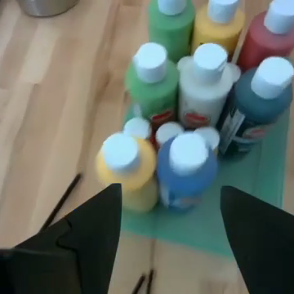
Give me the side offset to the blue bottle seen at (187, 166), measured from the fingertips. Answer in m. 0.017 m right.
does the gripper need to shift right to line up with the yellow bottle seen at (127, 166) No.
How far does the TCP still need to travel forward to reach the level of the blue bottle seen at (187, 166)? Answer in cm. Approximately 7.4 cm.
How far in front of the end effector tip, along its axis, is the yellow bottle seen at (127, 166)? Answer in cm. Approximately 8.1 cm.
